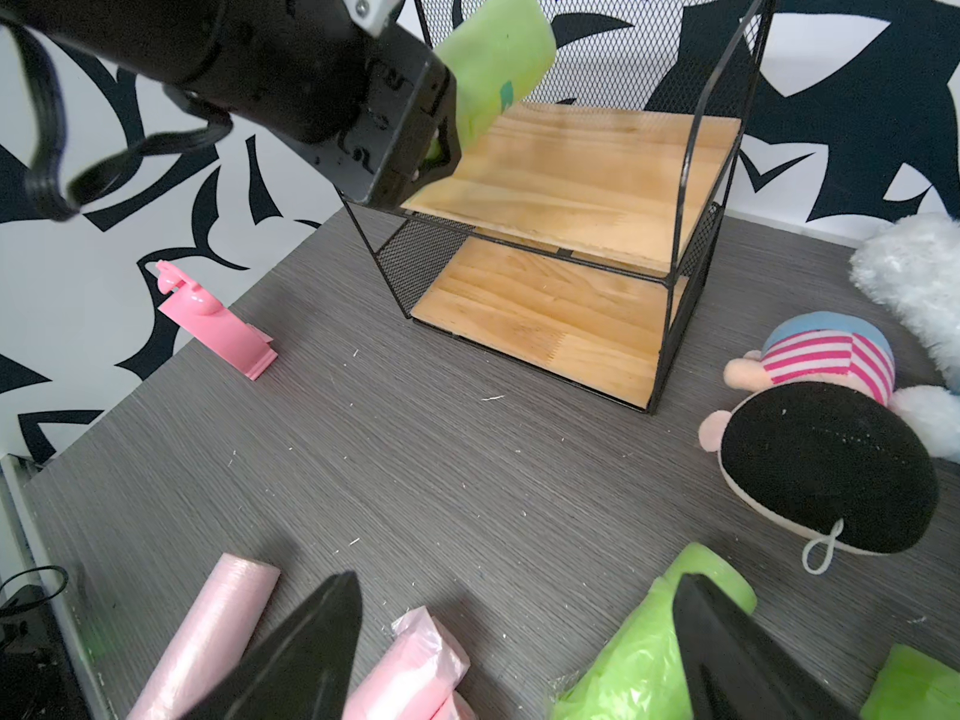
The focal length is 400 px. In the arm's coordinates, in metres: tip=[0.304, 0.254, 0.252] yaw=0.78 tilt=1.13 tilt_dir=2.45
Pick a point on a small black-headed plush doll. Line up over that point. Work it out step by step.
Small black-headed plush doll: pixel (823, 461)
Spot straight below the gripper: (593, 655)
Error right in the picture ≈ 0.145 m
Error up in the picture ≈ 0.082 m
Picture right, in the arm's axes = (cos(yaw), sin(yaw)) = (cos(0.78), sin(0.78)) = (0.711, 0.703)
Picture up, in the arm's axes = (-sin(yaw), cos(yaw)) = (-0.703, 0.711)
Move = error right × picture right + error up × picture up = 0.145 × (0.711, 0.703) + 0.082 × (-0.703, 0.711) = (0.045, 0.160) m
Target = tip + move = (0.304, 0.254) + (0.045, 0.160) = (0.349, 0.414) m
Distance to move = √(0.045² + 0.160²) = 0.166 m
Lined up before moving (within 0.02 m)? 0.166 ≥ 0.02, so no
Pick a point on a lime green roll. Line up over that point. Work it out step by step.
Lime green roll: pixel (499, 51)
Spot straight below the gripper: (593, 655)
Error right in the picture ≈ -0.011 m
Error up in the picture ≈ 0.261 m
Picture right, in the arm's axes = (cos(yaw), sin(yaw)) = (cos(0.78), sin(0.78)) = (0.711, 0.703)
Picture up, in the arm's axes = (-sin(yaw), cos(yaw)) = (-0.703, 0.711)
Move = error right × picture right + error up × picture up = -0.011 × (0.711, 0.703) + 0.261 × (-0.703, 0.711) = (-0.191, 0.178) m
Target = tip + move = (0.304, 0.254) + (-0.191, 0.178) = (0.113, 0.432) m
Distance to move = √((-0.191)² + 0.178²) = 0.261 m
Lined up before moving (within 0.02 m)? 0.261 ≥ 0.02, so no
